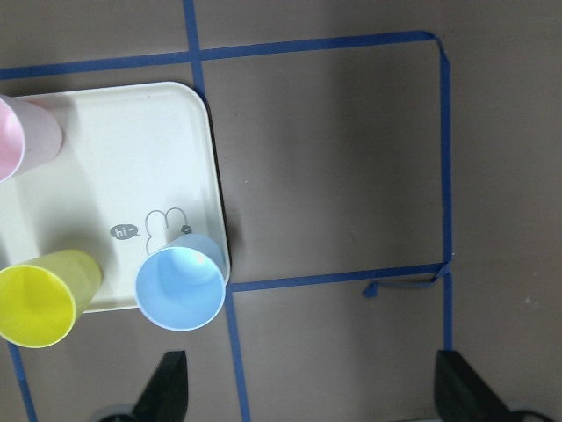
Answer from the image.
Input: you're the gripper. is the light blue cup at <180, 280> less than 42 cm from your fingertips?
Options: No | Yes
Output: Yes
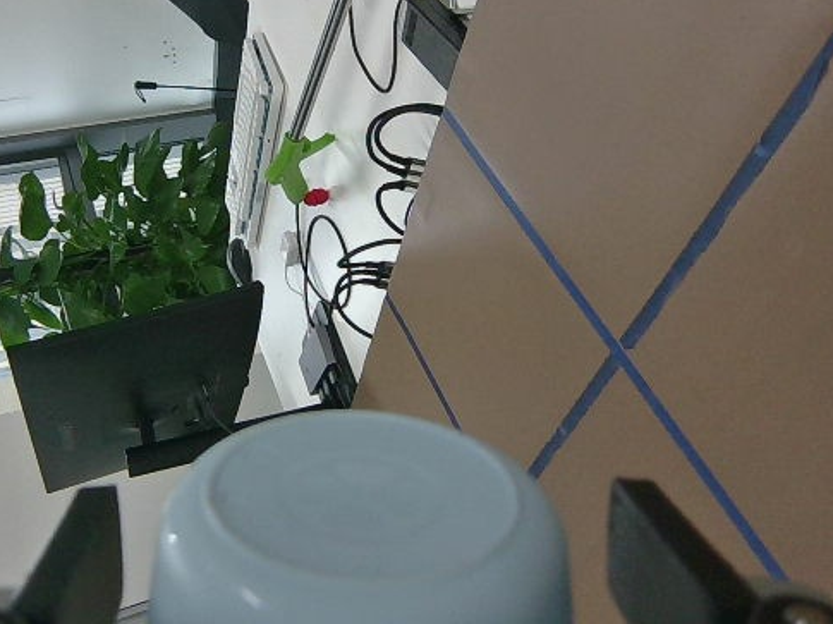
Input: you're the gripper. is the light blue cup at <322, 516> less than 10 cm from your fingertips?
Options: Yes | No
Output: Yes
